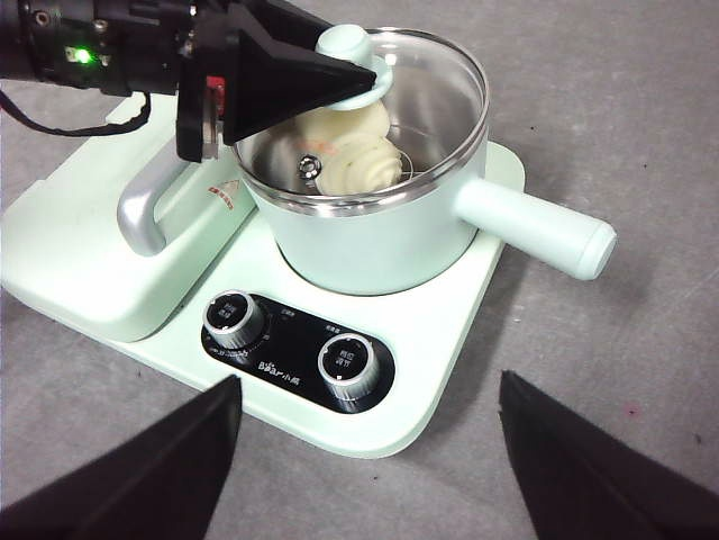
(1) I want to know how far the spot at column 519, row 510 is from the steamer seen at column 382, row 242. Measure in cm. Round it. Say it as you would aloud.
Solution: seventeen centimetres
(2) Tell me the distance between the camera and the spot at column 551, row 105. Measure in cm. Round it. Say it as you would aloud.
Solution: forty-nine centimetres
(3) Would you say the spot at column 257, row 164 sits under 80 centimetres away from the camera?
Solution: yes
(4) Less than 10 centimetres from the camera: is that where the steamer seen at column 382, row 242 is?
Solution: no
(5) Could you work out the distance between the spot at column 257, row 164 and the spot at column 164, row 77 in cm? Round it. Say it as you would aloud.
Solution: nine centimetres
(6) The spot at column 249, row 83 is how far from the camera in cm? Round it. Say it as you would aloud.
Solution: twenty-four centimetres
